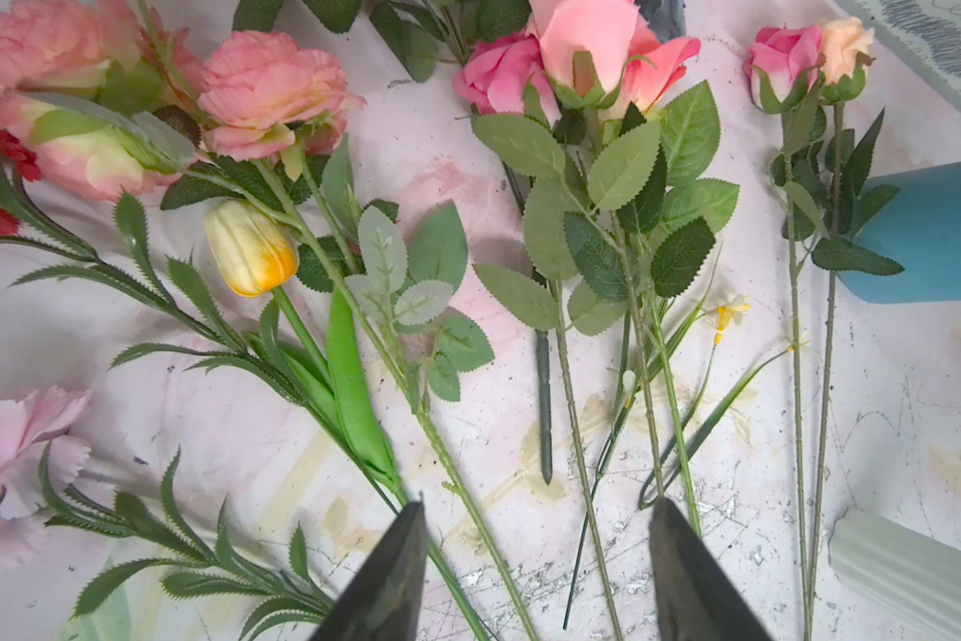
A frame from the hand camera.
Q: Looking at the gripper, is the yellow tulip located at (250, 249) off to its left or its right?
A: Left.
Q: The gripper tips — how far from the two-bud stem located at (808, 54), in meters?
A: Approximately 0.356 m.
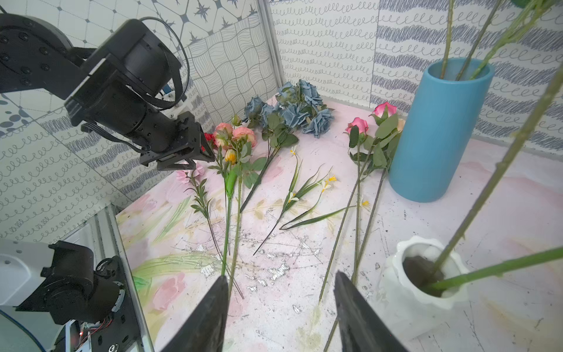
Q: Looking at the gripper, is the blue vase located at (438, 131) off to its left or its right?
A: Right.
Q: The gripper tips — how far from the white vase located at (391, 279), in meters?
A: Approximately 0.131 m.
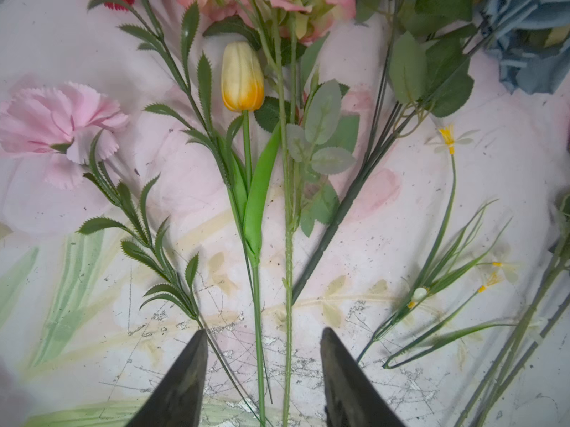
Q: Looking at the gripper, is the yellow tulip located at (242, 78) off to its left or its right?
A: Left.
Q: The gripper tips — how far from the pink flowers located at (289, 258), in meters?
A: Approximately 0.108 m.
